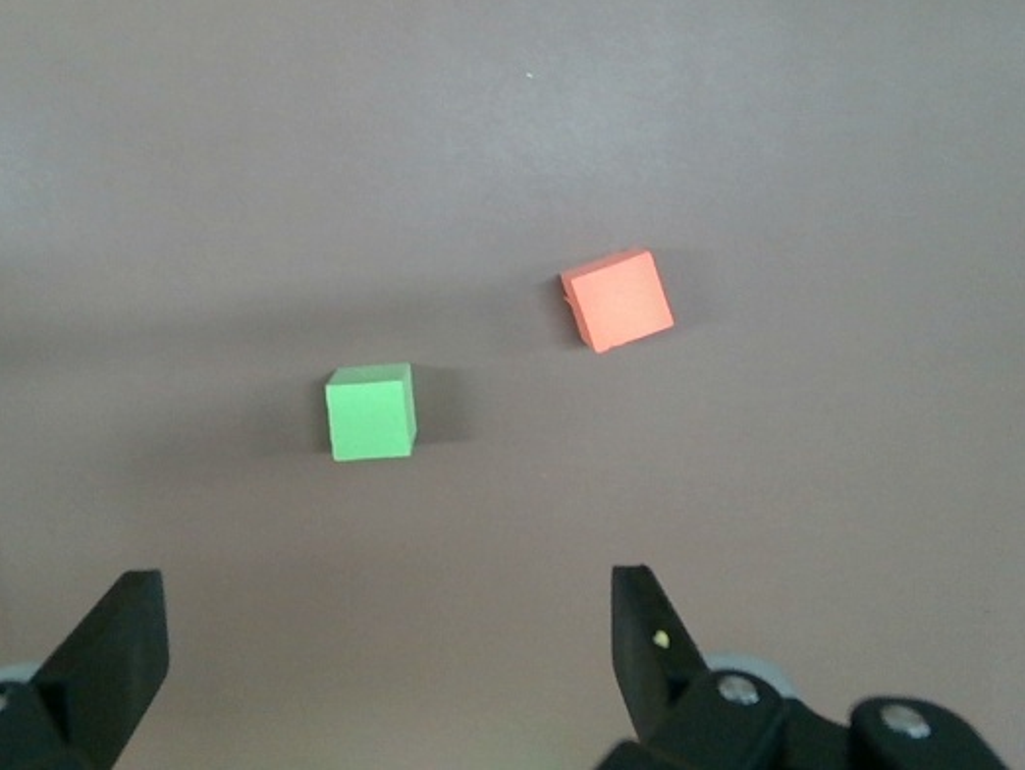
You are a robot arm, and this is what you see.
Operator: Estimate the orange block near (617,299)'s real width, not how big it looks in the image.
Robot: Maybe 66 mm.
Operator: dist the green cube near (372,417) to the orange block near (617,299)?
Robot: It comes to 204 mm.
Operator: Compute the depth of the orange block near (617,299) in camera coordinates.
Robot: Approximately 560 mm.
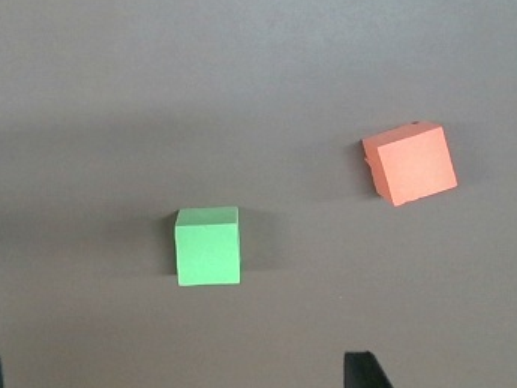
Operator: Estimate the green cube near (207,231)'s real width, not how big it looks in the image.
Robot: Maybe 59 mm.
Operator: dist the orange block near (408,156) to the green cube near (207,231)?
Robot: It comes to 197 mm.
Operator: Compute the depth of the green cube near (207,231) in camera coordinates.
Robot: Approximately 544 mm.
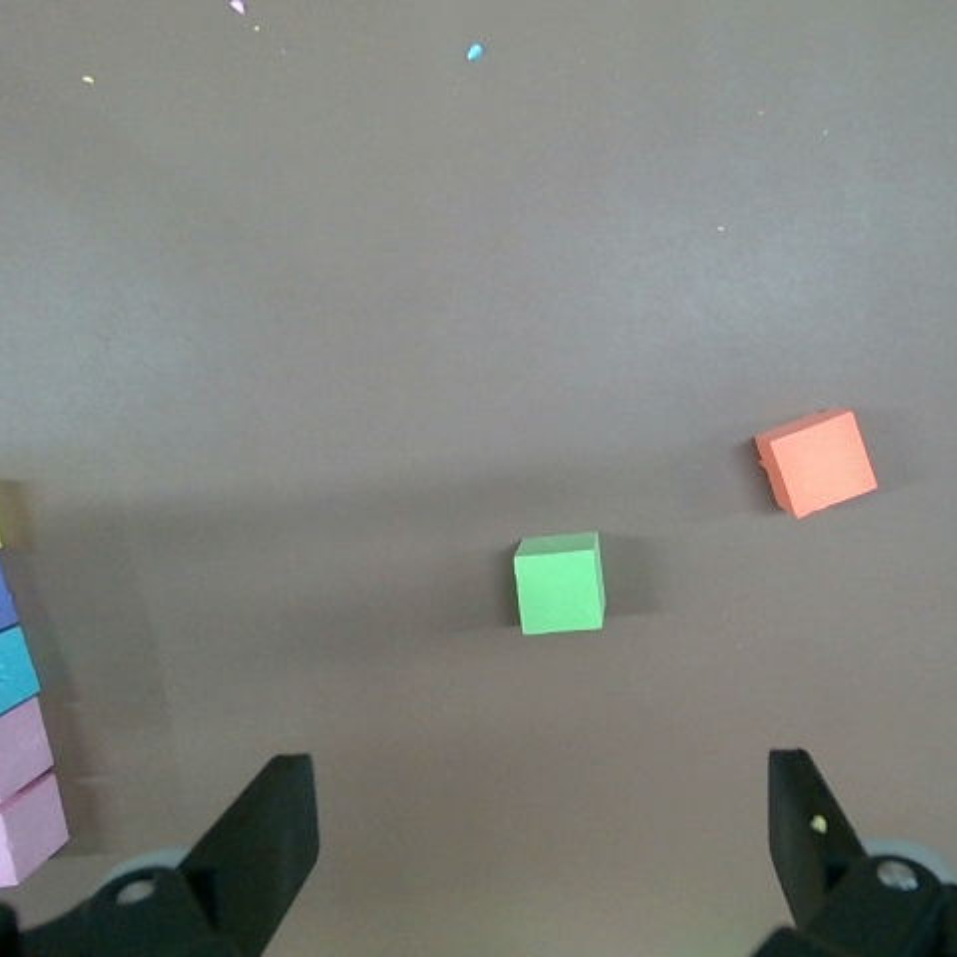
Operator: dist the green cube near (557,567) to the orange block near (814,457)?
Robot: It comes to 198 mm.
Operator: Compute the depth of the green cube near (557,567) in camera coordinates.
Robot: Approximately 559 mm.
